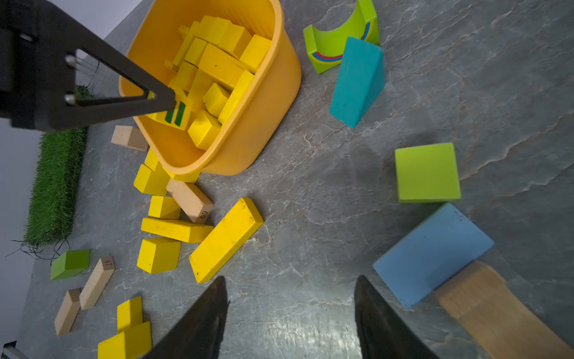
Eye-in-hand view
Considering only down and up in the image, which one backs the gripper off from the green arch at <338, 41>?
down
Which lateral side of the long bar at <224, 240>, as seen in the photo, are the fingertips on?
right
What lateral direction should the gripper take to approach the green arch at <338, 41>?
right
